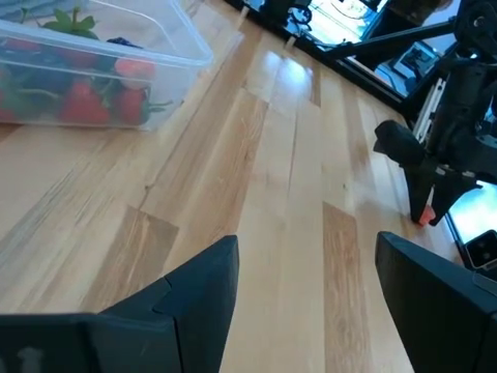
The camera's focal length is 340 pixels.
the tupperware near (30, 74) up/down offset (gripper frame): up: 5.3 centimeters
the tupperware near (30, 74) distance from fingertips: 20.3 centimeters
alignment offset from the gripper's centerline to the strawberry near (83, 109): left: 15.0 centimeters; up: 2.8 centimeters
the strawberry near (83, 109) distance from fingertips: 21.5 centimeters
